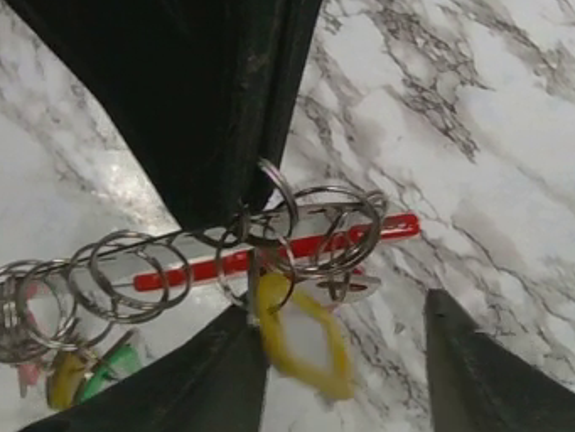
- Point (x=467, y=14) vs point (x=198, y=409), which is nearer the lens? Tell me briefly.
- Point (x=198, y=409) is closer.
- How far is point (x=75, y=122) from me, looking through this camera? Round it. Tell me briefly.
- It's about 39cm away.
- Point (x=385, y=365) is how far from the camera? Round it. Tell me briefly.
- Its depth is about 35cm.
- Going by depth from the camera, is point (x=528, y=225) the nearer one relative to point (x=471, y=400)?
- No.
